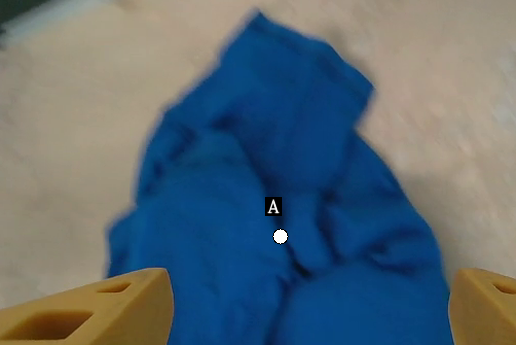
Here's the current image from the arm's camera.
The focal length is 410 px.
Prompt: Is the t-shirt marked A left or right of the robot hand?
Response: left

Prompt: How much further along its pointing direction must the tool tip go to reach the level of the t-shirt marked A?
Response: 0.144 m

